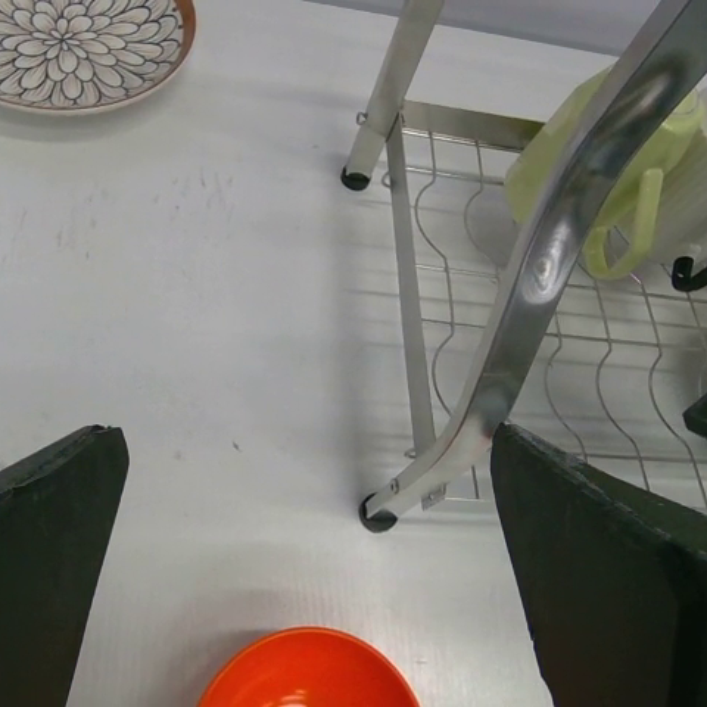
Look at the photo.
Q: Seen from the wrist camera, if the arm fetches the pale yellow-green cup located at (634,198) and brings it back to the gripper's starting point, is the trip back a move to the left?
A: Yes.
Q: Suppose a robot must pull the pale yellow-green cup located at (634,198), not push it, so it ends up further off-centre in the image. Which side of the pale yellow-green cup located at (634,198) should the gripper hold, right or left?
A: Right.
